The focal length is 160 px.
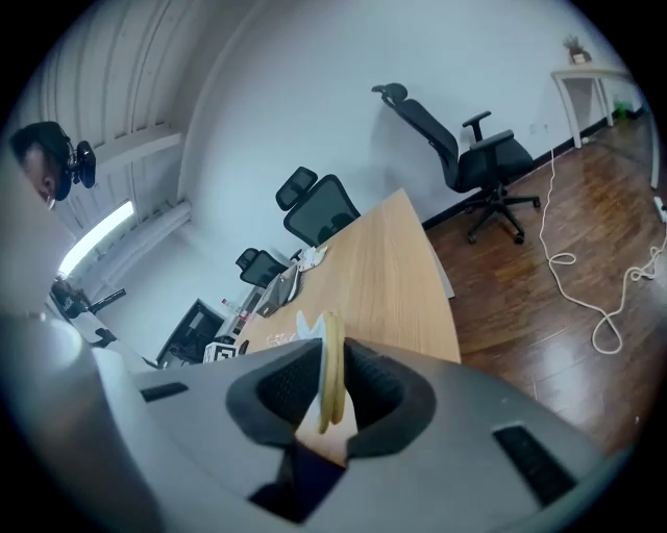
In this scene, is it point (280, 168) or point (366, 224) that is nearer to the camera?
point (366, 224)

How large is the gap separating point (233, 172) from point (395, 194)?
5.856 ft

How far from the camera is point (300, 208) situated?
3.670ft

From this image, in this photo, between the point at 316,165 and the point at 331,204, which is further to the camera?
the point at 316,165

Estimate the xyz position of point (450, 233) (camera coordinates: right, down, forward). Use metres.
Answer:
(1.055, -0.283, 1.220)

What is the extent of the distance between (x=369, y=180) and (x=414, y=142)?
1.639 feet

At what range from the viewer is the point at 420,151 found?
1.024 metres

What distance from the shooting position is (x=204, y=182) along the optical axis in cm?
157.6

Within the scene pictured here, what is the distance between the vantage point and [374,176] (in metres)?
1.257

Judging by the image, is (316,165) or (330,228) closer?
(330,228)

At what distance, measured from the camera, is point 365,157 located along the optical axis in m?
1.170

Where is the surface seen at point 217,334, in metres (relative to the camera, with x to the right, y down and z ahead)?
(-1.918, 1.150, 2.113)

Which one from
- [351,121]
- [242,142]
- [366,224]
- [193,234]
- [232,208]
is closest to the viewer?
[366,224]

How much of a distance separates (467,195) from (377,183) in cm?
87.2

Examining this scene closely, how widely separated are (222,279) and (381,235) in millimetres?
3049

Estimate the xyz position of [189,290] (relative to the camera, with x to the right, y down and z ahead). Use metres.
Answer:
(-2.426, 0.438, 2.067)

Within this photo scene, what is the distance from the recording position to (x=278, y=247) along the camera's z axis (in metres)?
2.063

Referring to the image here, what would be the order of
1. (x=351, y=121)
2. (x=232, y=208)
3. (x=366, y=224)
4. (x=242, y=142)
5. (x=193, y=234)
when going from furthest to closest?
1. (x=193, y=234)
2. (x=232, y=208)
3. (x=242, y=142)
4. (x=351, y=121)
5. (x=366, y=224)

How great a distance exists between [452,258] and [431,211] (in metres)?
0.531

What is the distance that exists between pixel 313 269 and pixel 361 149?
3.660 ft

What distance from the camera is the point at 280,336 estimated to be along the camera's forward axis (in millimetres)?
507

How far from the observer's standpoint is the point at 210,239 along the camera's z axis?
2.228 m

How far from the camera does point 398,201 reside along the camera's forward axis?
1.773 feet
